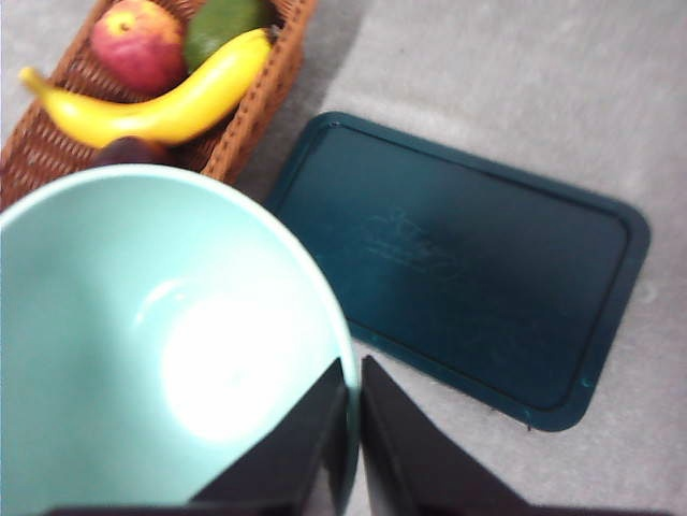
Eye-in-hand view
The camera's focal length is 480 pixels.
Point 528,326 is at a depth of 321 mm.
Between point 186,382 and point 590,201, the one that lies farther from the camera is point 590,201.
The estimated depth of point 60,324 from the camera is 148 mm.
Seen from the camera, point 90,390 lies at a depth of 155 mm.
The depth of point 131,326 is 160 mm.
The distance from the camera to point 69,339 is 151 mm.
